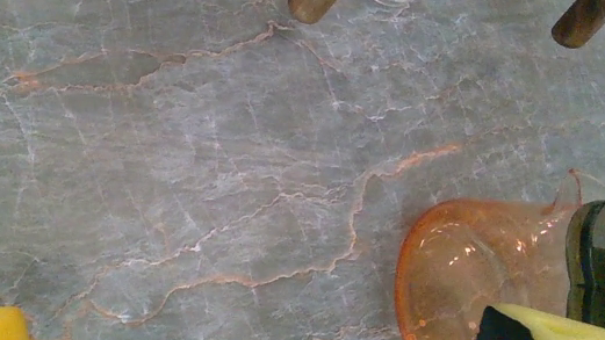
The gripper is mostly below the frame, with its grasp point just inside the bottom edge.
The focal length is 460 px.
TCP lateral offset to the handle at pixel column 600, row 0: right: 21 cm
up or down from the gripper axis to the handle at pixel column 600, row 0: up
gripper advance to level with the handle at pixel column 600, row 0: 22 cm
